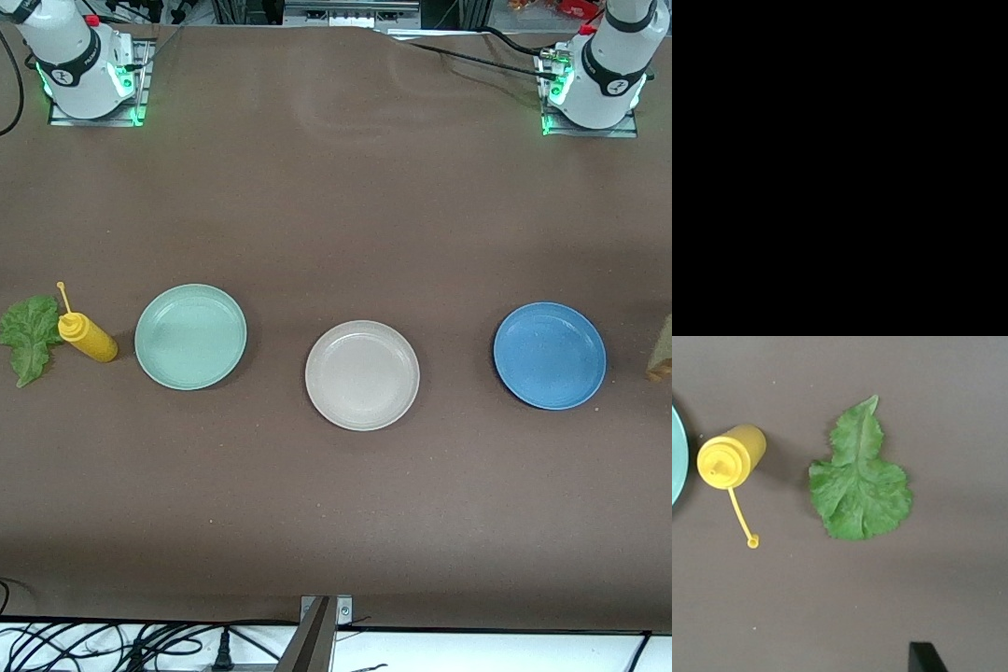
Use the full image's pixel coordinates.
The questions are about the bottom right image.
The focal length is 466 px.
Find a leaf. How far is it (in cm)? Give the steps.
Position in the image: (861, 477)
Opposite edges: (835, 423), (876, 535)
Size in pixels = sqrt((876 - 835)^2 + (535 - 423)^2) = 119 px
Real size: about 14.3 cm
Depth = focal length * real size / size in pixels = 466 * 14.3 / 119 = 56.0 cm
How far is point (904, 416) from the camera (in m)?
0.54
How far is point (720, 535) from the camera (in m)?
0.57
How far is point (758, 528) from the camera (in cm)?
57.1
